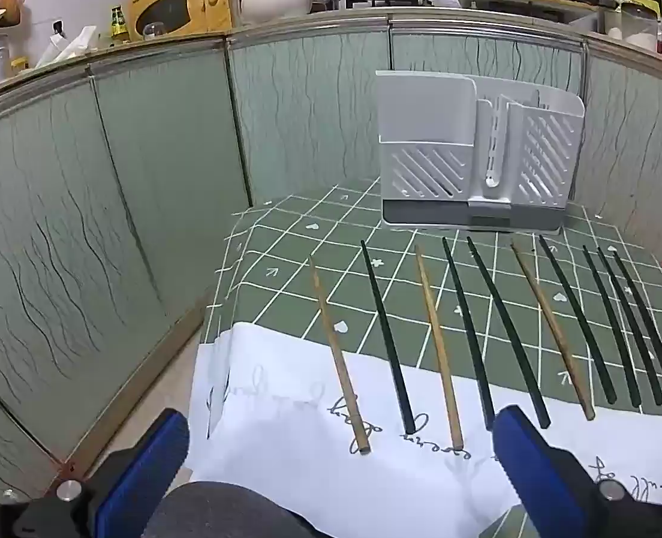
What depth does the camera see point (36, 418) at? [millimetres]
Depth: 553 millimetres.

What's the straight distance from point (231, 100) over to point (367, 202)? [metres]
Straight line: 0.745 metres.

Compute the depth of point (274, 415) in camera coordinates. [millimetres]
Depth: 268 millimetres.

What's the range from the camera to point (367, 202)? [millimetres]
Somewhere near 570 millimetres.

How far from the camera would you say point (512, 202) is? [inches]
About 17.7 inches from the camera.

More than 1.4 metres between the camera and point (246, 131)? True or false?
false

